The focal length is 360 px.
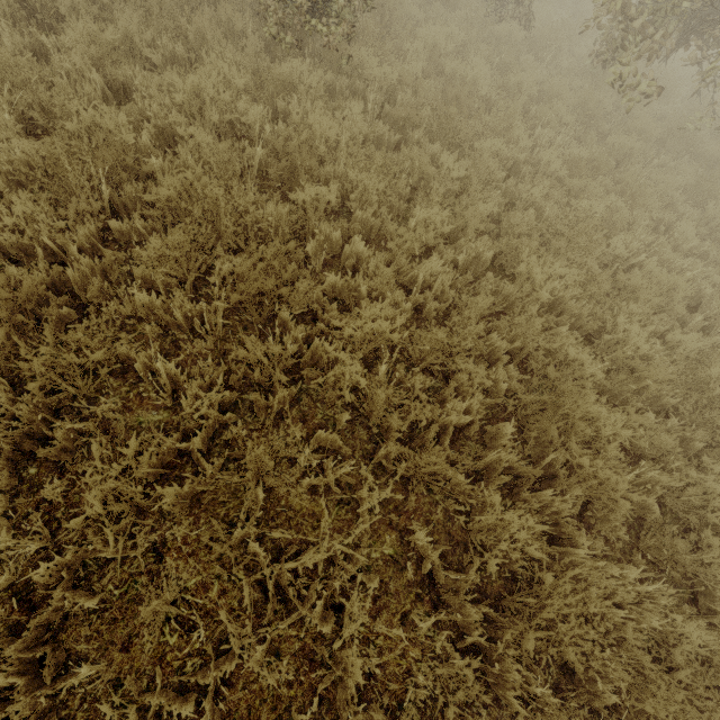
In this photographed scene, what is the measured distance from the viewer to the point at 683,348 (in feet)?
13.9

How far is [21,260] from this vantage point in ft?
10.2

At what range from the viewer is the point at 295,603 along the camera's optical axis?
2242 millimetres

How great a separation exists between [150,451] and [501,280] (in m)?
3.93

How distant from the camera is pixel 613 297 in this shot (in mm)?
4621

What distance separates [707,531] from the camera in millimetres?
3117

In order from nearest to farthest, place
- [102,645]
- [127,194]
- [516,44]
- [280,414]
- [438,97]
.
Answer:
[102,645]
[280,414]
[127,194]
[438,97]
[516,44]

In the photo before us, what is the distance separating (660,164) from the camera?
23.2 ft

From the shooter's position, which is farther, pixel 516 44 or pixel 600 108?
pixel 516 44

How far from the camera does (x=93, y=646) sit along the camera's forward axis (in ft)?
7.00

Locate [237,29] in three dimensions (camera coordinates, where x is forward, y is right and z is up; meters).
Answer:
(5.09, -1.73, 4.67)

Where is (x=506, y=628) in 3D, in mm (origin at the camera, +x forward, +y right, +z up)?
(2447, 998, -1824)

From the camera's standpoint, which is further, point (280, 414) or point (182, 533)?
point (280, 414)

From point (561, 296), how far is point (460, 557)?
10.2ft

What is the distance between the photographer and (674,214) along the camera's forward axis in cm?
584

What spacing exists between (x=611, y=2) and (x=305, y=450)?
793cm

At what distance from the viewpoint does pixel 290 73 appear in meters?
4.82

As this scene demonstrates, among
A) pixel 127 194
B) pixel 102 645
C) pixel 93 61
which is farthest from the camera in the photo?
pixel 93 61

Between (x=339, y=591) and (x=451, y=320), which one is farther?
(x=451, y=320)

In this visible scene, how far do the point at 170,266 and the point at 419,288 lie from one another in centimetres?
243

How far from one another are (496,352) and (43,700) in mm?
4011

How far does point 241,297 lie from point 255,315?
0.42 m

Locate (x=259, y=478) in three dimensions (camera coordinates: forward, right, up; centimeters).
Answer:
(276, -77, -91)
